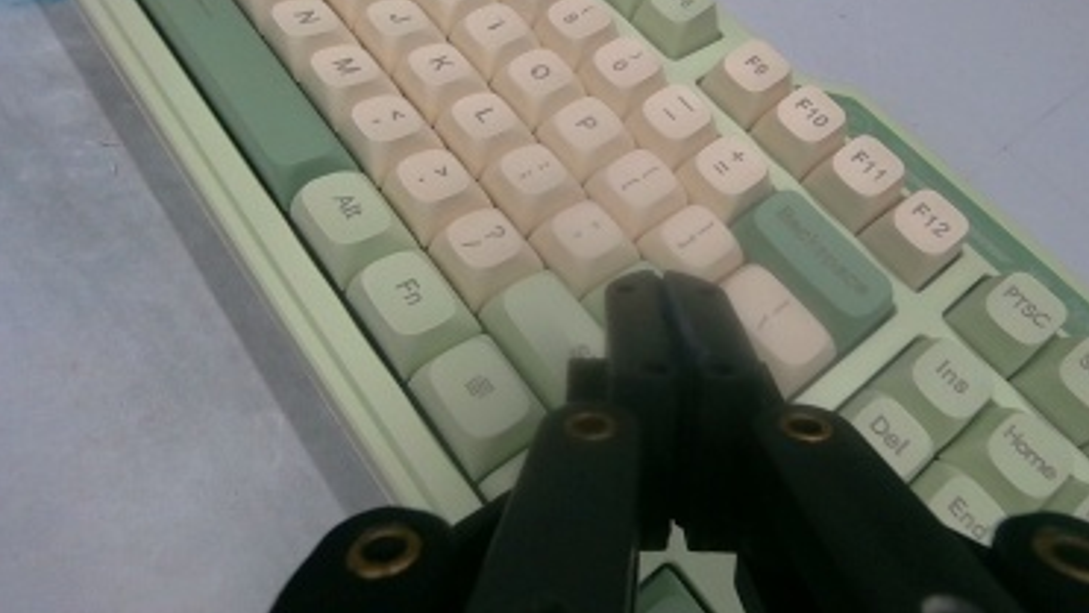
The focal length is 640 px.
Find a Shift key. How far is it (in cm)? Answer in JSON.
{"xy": [553, 332], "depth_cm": 12.1}
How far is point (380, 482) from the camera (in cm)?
11.9
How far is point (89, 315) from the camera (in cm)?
13.5
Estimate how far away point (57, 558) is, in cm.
11.3
